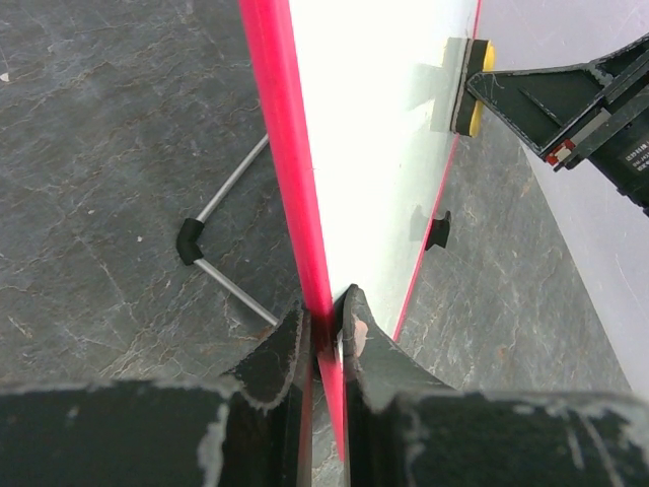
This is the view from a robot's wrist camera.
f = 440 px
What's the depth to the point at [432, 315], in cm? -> Approx. 36.2 cm.
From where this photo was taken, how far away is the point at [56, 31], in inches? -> Approx. 9.1 in.
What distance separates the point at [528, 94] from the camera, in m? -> Approx. 0.311 m.
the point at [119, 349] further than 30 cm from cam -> Nope.
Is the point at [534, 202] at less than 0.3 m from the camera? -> Nope.
